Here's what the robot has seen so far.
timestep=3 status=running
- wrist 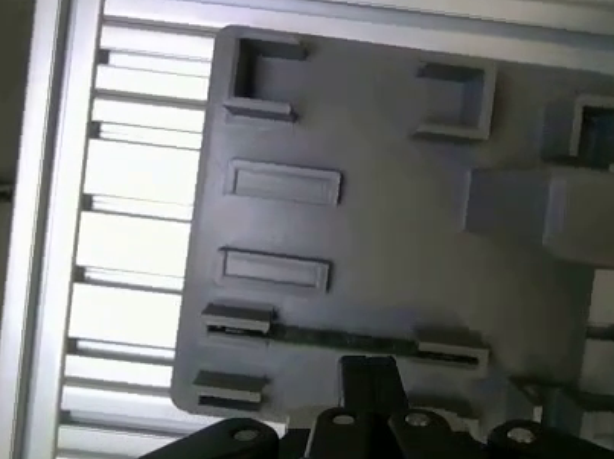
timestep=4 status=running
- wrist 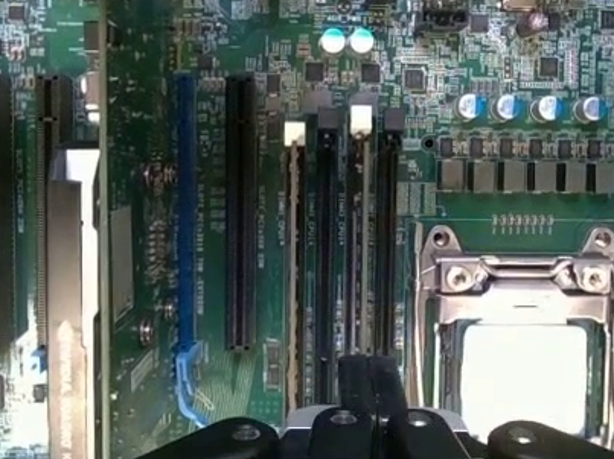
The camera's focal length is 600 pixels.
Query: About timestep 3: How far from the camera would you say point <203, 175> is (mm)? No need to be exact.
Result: 319 mm.
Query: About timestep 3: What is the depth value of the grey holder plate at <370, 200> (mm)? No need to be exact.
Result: 316 mm, roughly.
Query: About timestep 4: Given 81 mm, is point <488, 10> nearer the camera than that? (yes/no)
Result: No
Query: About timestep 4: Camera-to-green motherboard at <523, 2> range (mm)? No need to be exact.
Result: 193 mm or so.
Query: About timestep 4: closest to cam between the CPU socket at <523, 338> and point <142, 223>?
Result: point <142, 223>
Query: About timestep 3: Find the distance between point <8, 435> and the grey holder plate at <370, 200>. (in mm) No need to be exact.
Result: Best guess: 236 mm.
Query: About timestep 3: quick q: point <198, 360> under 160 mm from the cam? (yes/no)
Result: No
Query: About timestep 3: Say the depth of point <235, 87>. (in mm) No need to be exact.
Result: About 285 mm.
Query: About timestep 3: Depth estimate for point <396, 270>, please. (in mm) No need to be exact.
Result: Estimated at 319 mm.
